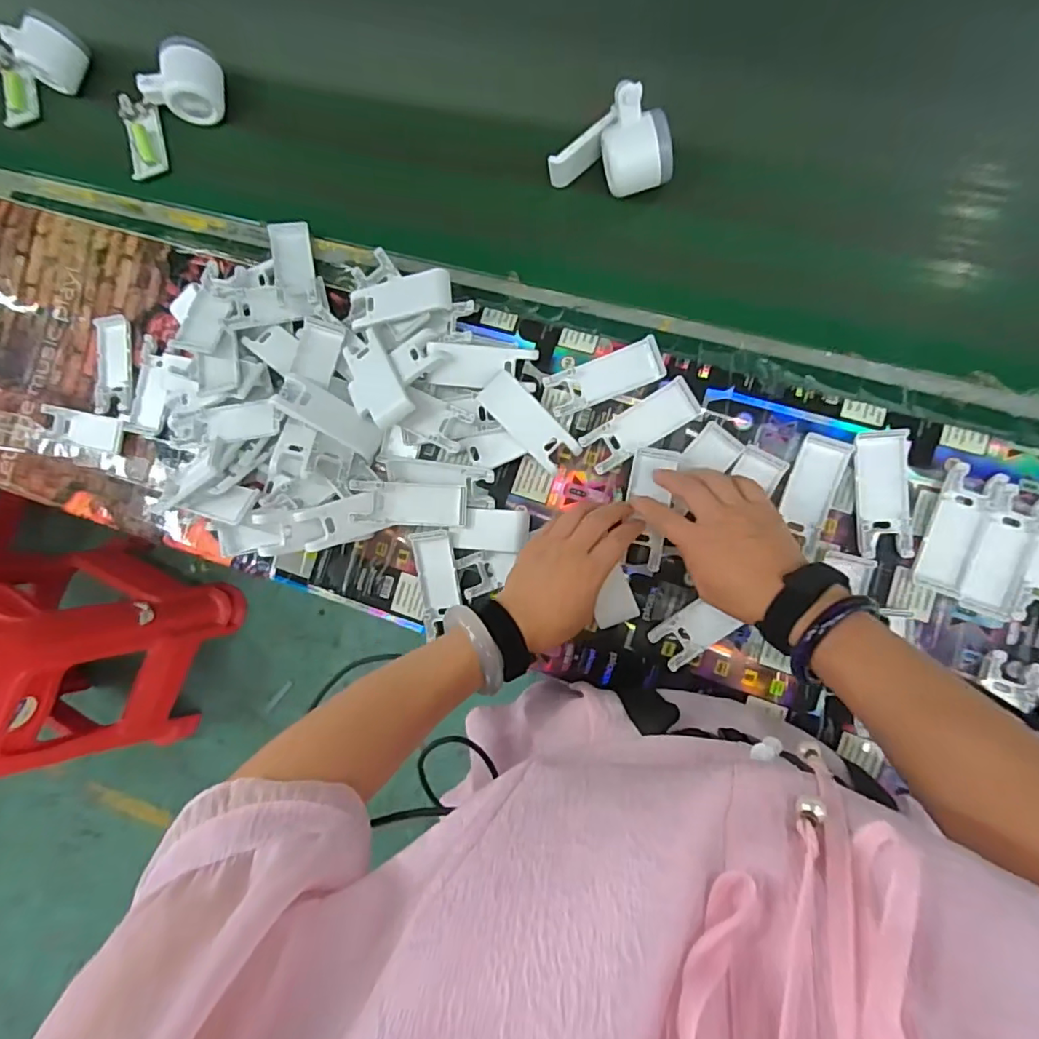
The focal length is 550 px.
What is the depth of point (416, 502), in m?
0.51
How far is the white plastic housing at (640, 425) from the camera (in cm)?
50.5
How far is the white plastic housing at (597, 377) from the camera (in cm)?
51.0
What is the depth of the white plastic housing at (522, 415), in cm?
51.1
